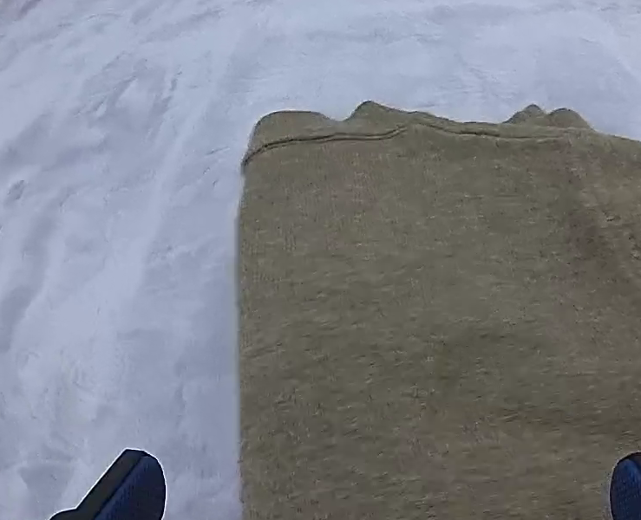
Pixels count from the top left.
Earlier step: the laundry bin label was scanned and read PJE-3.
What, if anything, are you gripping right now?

Your gripper is open and isn't holding anything.

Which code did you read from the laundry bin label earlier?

The laundry bin label read PJE-3.

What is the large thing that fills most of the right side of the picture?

An olive-brown piece of fabric

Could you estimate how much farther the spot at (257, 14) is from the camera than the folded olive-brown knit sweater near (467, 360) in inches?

8.2 in

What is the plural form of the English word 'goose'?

Geese

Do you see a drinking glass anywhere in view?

No, there isn't one.

